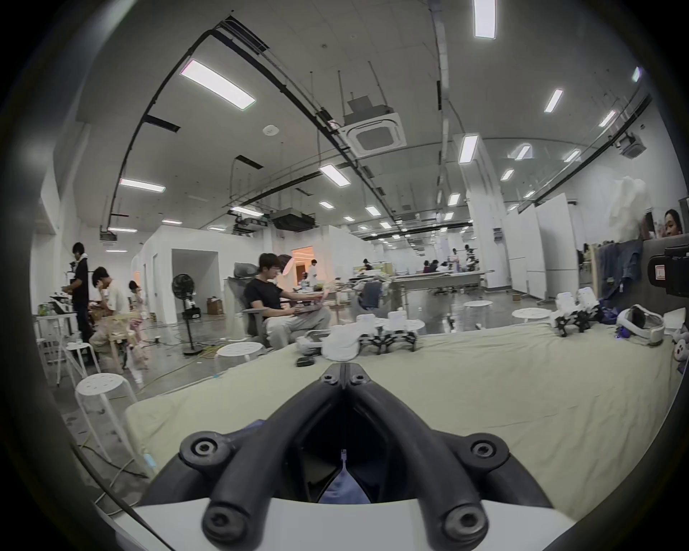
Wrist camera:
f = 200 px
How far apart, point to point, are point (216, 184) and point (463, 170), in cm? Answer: 867.2
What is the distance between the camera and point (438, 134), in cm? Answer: 481.8
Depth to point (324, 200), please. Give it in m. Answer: 8.007
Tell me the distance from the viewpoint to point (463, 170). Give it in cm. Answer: 511.5
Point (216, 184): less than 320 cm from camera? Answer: no
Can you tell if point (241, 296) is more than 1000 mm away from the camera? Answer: yes
